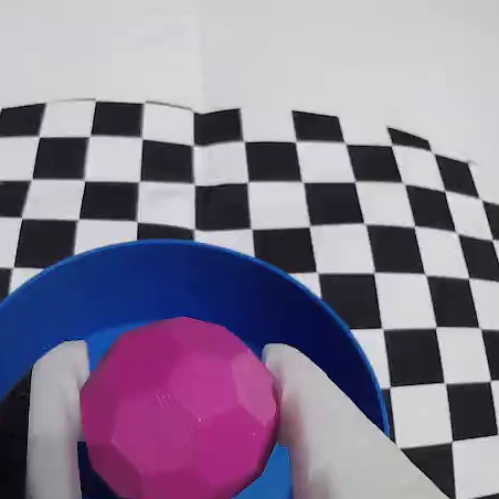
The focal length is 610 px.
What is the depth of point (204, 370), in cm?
9.7
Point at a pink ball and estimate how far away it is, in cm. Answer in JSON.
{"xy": [179, 405], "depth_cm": 9.2}
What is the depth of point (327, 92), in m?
0.25
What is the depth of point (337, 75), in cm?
26.2
